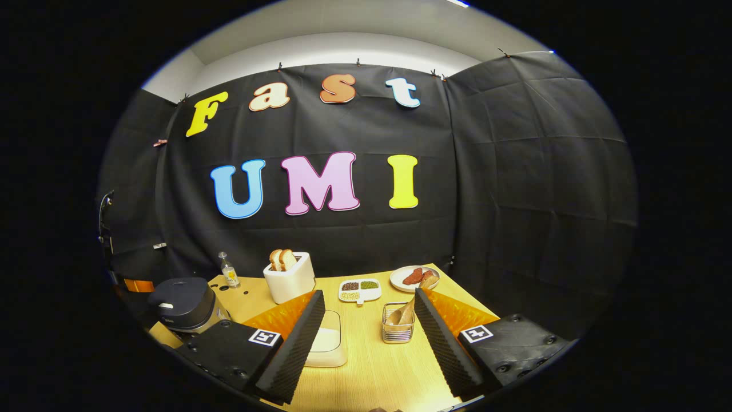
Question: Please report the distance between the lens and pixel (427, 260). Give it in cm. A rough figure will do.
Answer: Roughly 100 centimetres from the viewpoint.

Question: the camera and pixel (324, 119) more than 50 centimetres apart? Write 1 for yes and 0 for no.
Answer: 1

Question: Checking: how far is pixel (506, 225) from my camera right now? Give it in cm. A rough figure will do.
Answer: 74 centimetres or so.

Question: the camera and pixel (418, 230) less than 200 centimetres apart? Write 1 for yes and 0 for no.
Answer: 1

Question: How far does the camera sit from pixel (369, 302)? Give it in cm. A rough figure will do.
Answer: About 56 centimetres from the camera.

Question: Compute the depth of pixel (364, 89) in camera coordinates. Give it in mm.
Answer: 836 millimetres or so.

